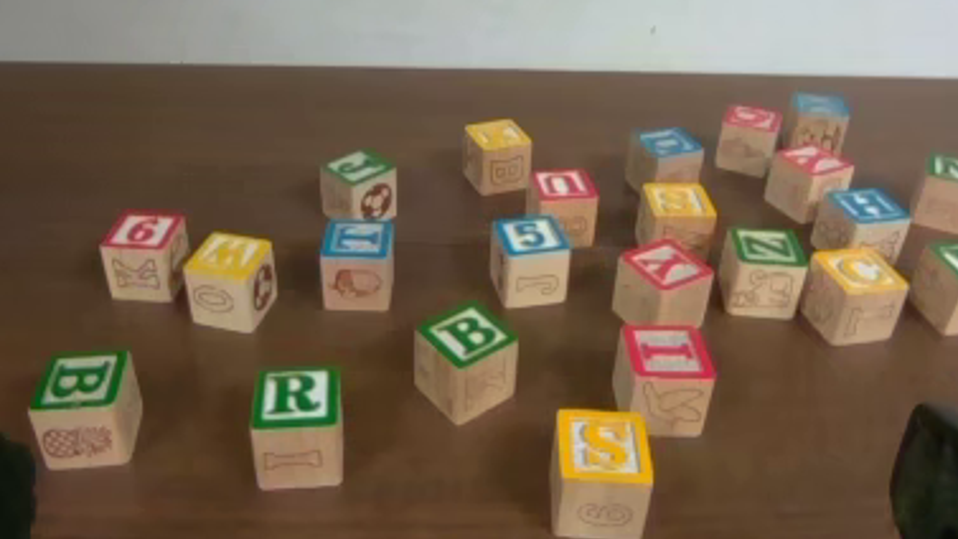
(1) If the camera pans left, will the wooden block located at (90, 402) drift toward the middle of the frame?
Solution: yes
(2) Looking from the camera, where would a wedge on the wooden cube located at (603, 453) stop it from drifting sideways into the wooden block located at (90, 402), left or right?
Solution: left
